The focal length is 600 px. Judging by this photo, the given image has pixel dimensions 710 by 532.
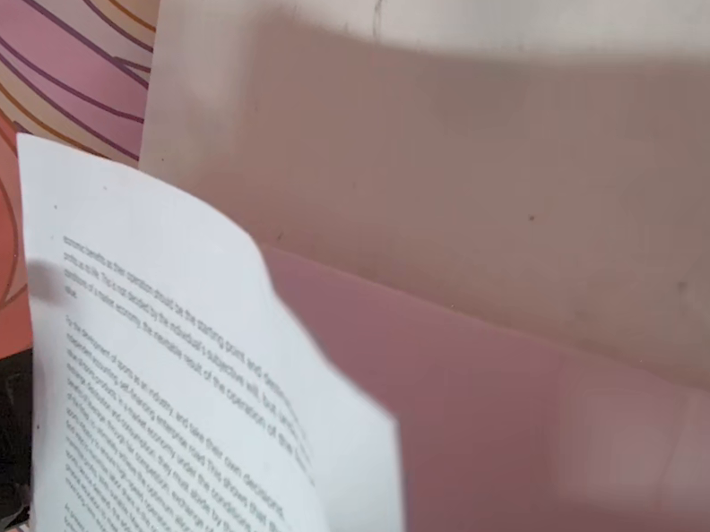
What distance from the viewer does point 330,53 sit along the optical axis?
0.607 ft

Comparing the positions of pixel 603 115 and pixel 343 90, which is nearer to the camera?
pixel 603 115

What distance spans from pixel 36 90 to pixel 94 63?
0.049 metres

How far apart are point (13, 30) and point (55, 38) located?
0.028m

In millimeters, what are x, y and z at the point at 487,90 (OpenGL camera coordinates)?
(26, 32, -123)

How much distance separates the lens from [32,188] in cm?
21.5

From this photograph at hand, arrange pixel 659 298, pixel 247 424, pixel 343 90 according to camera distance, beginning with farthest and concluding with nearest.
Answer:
pixel 343 90 → pixel 247 424 → pixel 659 298

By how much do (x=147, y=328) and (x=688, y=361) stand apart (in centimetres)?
13.3

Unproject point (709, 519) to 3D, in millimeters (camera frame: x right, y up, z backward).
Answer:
(46, -32, -80)

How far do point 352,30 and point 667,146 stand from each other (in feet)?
0.350

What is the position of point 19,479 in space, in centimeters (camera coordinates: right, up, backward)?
(-15.3, -9.1, -26.2)

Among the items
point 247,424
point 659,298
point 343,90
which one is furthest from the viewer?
point 343,90

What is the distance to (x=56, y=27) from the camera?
462 mm

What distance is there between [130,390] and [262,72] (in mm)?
123

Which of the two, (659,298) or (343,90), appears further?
(343,90)

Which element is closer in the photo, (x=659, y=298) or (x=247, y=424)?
(x=659, y=298)

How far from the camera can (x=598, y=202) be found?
9.8 cm

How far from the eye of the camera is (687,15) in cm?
8.9

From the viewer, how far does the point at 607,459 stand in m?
0.093

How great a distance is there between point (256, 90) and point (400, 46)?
0.327 feet

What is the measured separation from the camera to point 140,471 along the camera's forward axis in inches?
7.09

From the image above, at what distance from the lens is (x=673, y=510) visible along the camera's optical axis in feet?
0.275

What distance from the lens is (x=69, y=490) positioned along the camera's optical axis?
0.218 m
